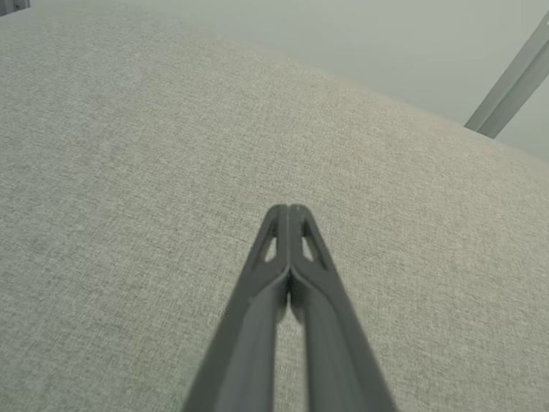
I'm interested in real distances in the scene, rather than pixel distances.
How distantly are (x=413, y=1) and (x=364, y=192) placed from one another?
19.97 inches

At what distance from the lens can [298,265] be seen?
0.079 m

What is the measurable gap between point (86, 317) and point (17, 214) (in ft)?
0.216

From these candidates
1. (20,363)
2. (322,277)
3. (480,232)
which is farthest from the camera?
(480,232)

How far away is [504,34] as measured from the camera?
0.587 metres

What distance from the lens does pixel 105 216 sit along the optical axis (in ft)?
0.598

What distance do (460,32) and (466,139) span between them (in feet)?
1.144

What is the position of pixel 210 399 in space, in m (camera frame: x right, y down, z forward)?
(-0.010, 0.030, 0.055)

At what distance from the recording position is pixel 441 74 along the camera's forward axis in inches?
25.66

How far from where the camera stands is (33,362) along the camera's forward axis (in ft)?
0.447

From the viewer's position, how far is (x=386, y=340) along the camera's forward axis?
179mm

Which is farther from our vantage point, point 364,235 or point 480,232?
point 480,232

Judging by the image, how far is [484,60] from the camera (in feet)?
2.035

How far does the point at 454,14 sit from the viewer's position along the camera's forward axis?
58.5 centimetres

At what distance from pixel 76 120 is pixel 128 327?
14.3 centimetres

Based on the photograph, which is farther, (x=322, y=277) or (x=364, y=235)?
(x=364, y=235)

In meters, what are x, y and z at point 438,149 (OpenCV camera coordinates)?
(0.154, -0.054, 0.329)

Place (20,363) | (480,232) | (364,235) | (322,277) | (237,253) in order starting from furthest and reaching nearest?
(480,232)
(364,235)
(237,253)
(20,363)
(322,277)

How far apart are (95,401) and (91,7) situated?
0.385m

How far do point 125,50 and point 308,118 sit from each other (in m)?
0.169

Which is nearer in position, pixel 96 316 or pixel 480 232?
pixel 96 316

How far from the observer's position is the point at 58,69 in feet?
0.847

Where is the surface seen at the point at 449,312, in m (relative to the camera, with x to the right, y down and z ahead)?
(0.100, 0.060, 0.200)
